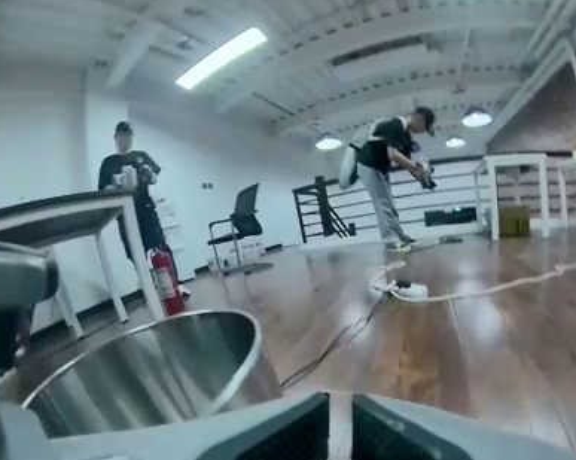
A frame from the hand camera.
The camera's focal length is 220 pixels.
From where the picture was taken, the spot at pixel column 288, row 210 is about 5.55 m away.
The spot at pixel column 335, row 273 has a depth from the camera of 1.52 m.
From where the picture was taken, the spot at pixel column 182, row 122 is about 3.46 m away.
